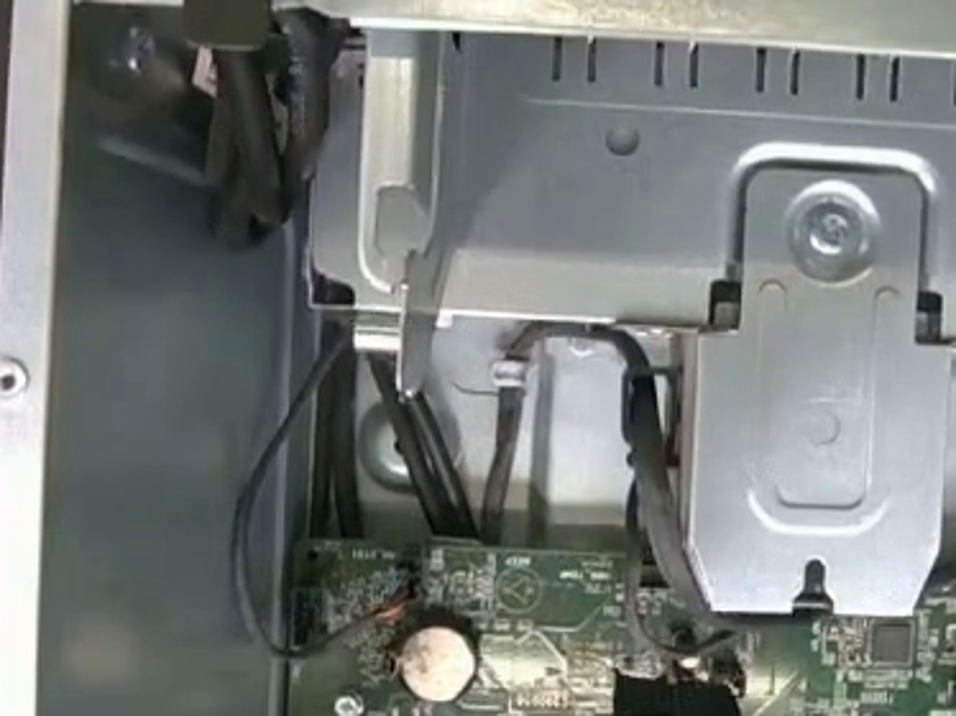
Distance of the metal bracket located at x=816, y=402 from the lens? [centimeters]
It's about 19.4 centimeters away.
how wide is the metal bracket located at x=816, y=402, more than 7 centimeters?
Nope
How long is the metal bracket located at x=816, y=402 in actual size? [centimeters]
My estimate is 8.3 centimeters.
